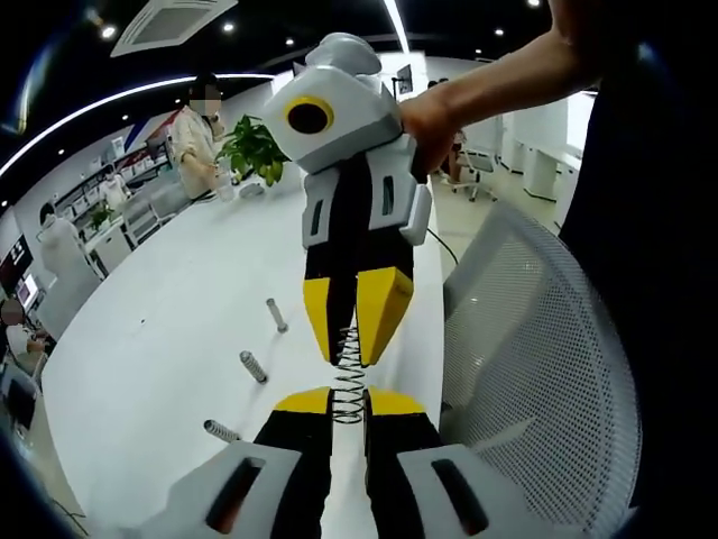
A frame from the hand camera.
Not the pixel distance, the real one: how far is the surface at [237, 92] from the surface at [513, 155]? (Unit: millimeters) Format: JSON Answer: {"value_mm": 6974}
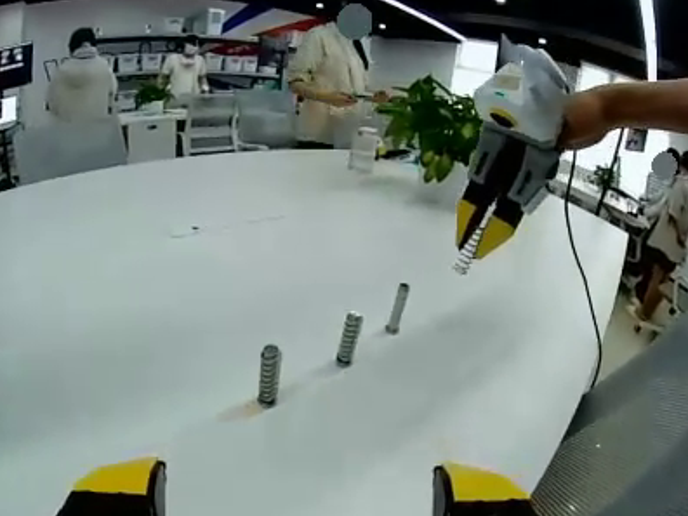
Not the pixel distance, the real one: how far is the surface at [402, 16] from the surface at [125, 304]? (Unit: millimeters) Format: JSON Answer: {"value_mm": 7448}
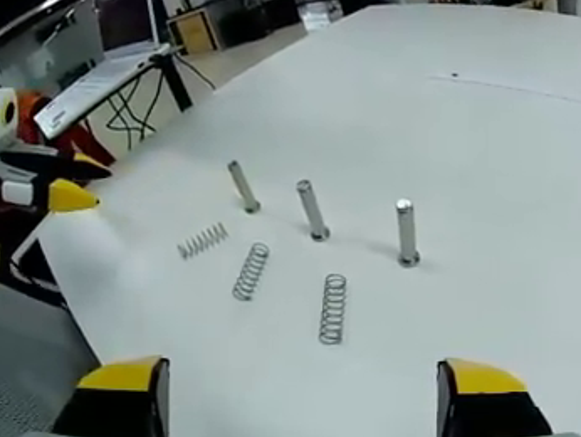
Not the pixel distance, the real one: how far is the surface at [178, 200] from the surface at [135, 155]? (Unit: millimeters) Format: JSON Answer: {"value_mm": 244}
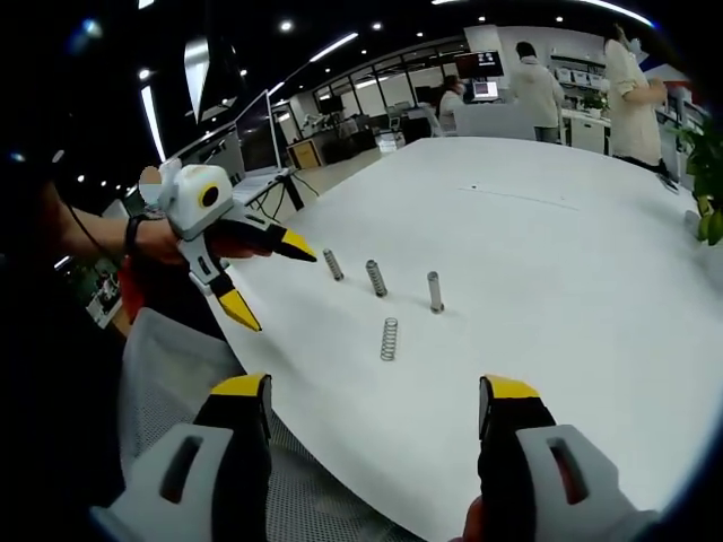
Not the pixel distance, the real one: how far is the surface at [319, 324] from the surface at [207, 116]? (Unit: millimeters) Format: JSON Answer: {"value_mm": 6108}
